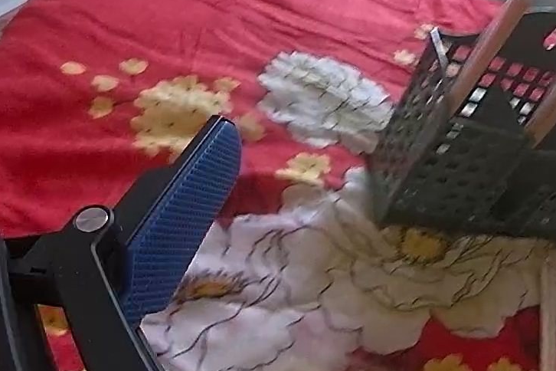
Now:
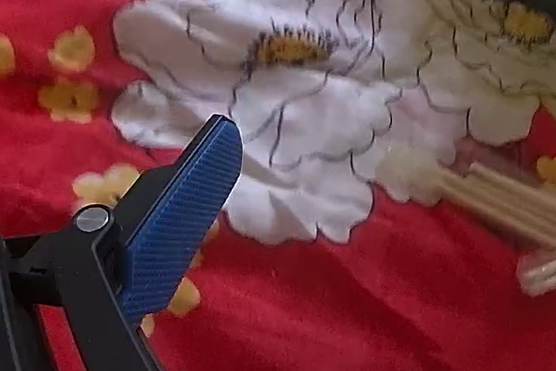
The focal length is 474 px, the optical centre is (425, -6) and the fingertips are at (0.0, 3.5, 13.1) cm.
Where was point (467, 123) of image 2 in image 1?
[359, 339]
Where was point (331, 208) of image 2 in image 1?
out of view
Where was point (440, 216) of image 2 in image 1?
out of view
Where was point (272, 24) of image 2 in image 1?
[194, 268]
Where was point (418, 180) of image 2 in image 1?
out of view
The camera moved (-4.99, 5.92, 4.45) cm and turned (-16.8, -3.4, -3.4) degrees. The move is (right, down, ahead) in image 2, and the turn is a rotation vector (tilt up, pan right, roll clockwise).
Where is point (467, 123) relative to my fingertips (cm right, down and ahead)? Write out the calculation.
Match in image 1: (359, 339)
Lens distortion: too large to triangulate
Depth by eye ≈ 20.8 cm
Right of the camera ≈ 1.9 cm
Down from the camera ≈ 5.8 cm
From the fingertips = (right, down, depth) - fingertips = (1.9, 5.8, 20.8) - (0.0, 3.5, 13.1) = (1.9, 2.3, 7.7) cm
If I closed now, would that point be between the fingertips? no
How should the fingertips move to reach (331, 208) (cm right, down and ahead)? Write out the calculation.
Match in image 1: out of view, so can't triangulate
Depth by eye ≈ 14.9 cm
Right of the camera ≈ -3.2 cm
Down from the camera ≈ 7.4 cm
From the fingertips = (right, down, depth) - fingertips = (-3.2, 7.4, 14.9) - (0.0, 3.5, 13.1) = (-3.2, 3.9, 1.8) cm
If I closed now, would that point be between the fingertips? no
